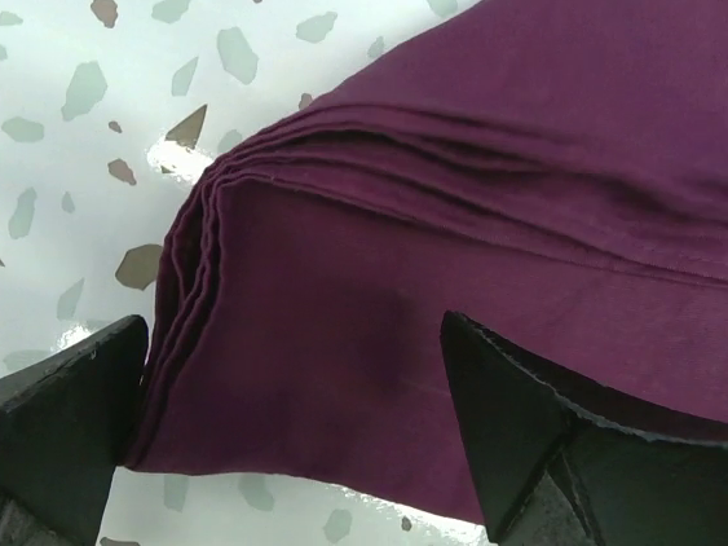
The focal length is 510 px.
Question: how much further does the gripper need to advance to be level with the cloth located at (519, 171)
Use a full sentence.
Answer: Along the tool axis, the cloth located at (519, 171) sits beyond the tool tip by 0.047 m.

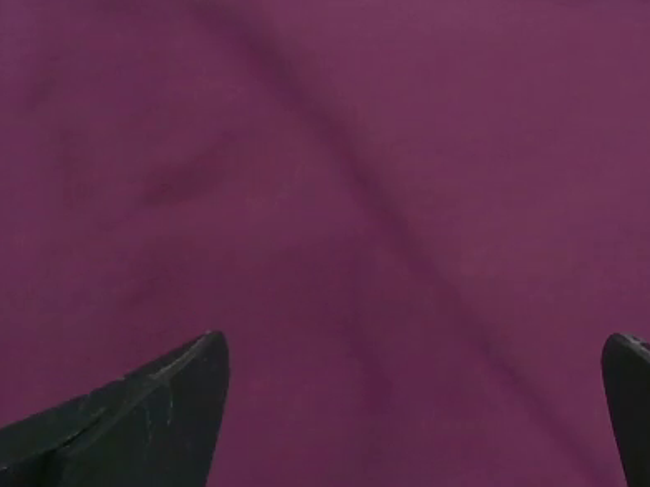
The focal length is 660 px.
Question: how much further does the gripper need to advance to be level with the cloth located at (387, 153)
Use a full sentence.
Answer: Along the tool axis, the cloth located at (387, 153) sits beyond the tool tip by 0.121 m.

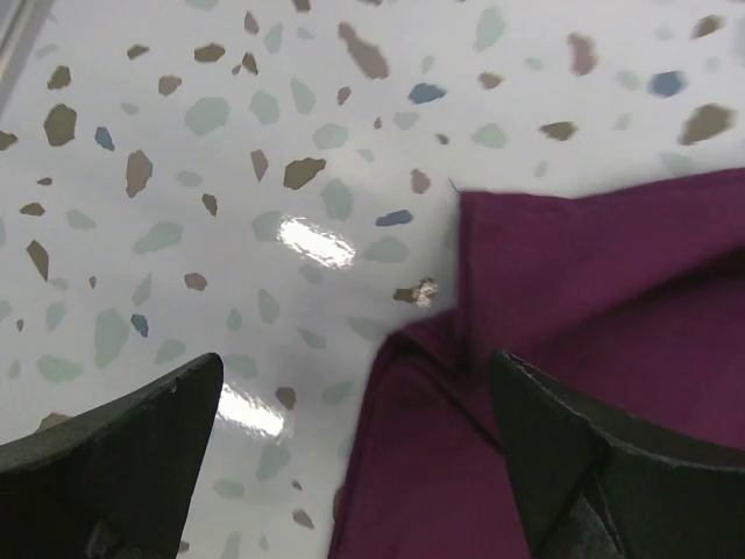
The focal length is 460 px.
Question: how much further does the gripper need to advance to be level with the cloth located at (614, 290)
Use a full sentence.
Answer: Along the tool axis, the cloth located at (614, 290) sits beyond the tool tip by 0.050 m.

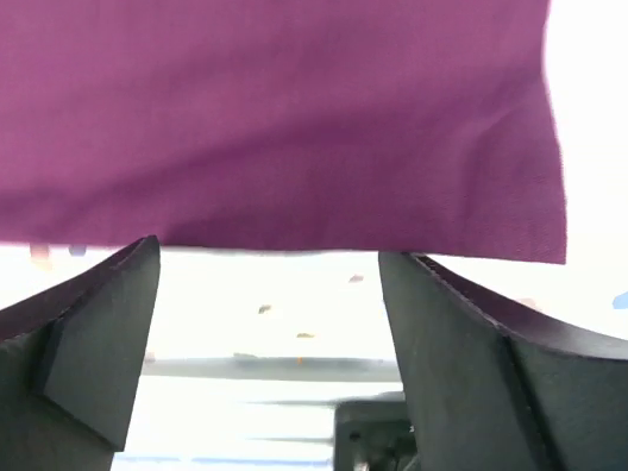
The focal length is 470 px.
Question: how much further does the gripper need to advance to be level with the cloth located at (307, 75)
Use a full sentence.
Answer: Along the tool axis, the cloth located at (307, 75) sits beyond the tool tip by 0.049 m.

